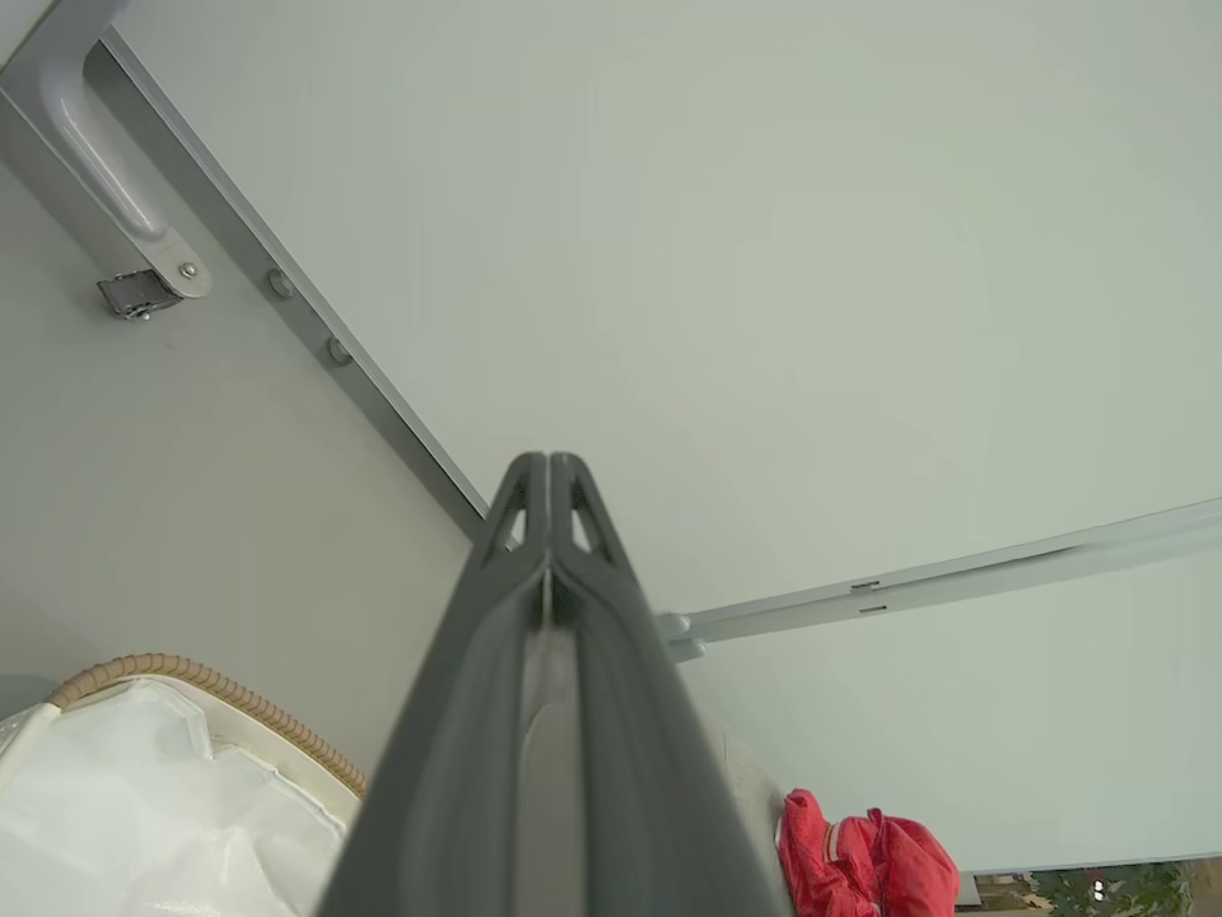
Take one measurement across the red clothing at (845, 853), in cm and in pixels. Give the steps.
Physical size ~ 15.6 cm
Edges: (779, 853), (946, 853)
Size in the image = 946 - 779 = 167 px
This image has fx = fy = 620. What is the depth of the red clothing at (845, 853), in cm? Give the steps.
Depth = focal length * physical size / size in the image = 620 * 15.6 / 167 = 57.9 cm
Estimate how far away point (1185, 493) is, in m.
0.637
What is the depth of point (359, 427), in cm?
77.7
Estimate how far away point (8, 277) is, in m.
0.471
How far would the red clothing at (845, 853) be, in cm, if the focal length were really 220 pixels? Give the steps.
Depth = focal length * physical size / size in the image = 220 * 15.6 / 167 = 20.6 cm
